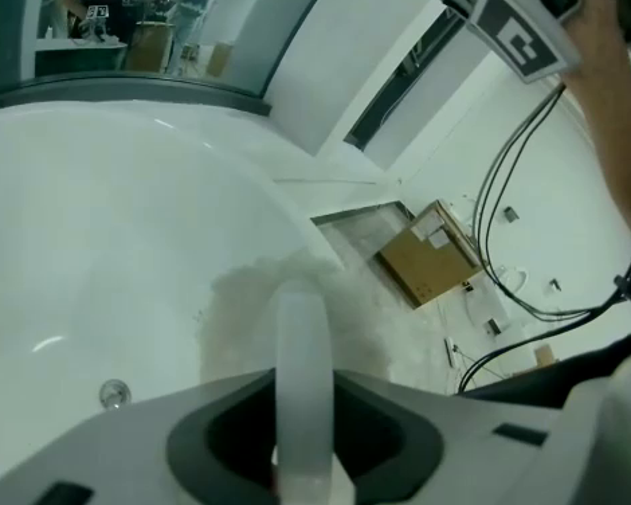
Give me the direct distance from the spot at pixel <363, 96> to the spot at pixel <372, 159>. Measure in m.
0.9
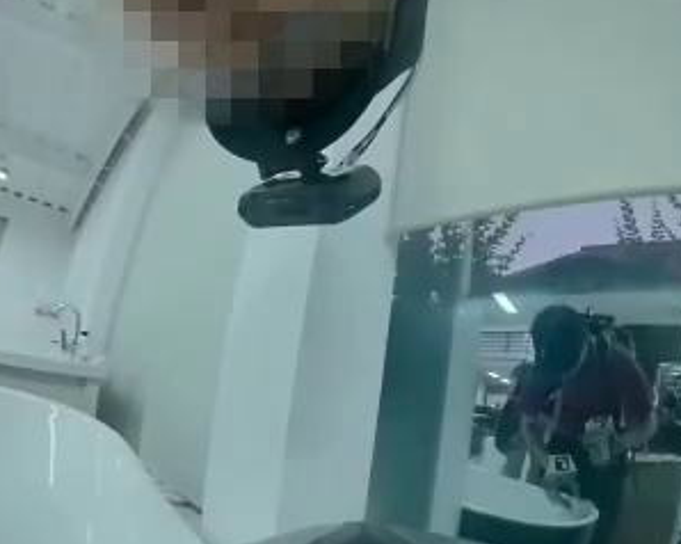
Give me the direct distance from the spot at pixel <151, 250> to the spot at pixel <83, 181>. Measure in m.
2.5
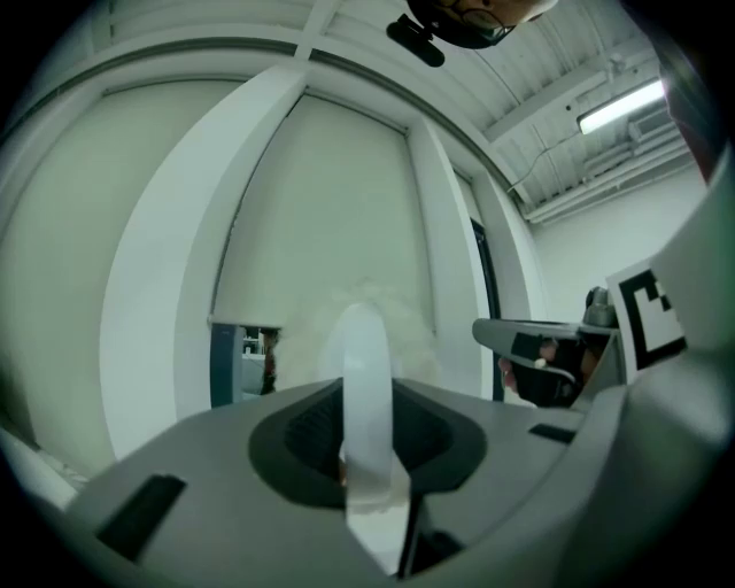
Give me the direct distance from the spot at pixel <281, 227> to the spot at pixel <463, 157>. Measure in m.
1.7
